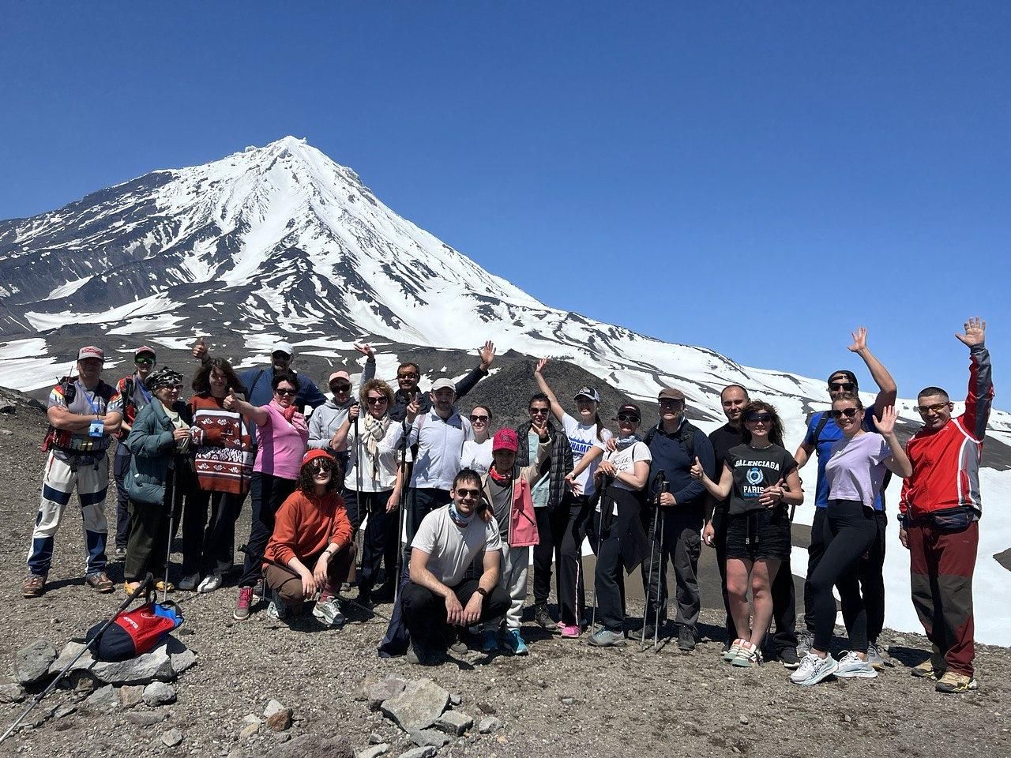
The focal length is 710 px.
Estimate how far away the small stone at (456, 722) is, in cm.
417.2
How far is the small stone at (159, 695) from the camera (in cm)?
448.8
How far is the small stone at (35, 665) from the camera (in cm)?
454.7
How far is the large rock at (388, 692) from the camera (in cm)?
451.6
